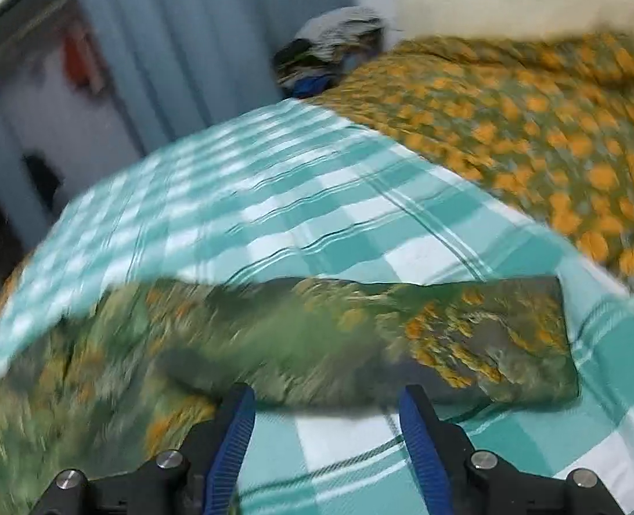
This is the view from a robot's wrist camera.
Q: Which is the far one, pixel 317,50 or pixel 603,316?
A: pixel 317,50
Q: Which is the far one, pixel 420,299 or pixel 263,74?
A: pixel 263,74
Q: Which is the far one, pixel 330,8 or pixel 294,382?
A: pixel 330,8
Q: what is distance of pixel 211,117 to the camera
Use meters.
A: 2.52 m
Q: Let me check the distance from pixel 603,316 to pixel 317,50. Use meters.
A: 2.48 m
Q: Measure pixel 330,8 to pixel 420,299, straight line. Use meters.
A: 2.86 m
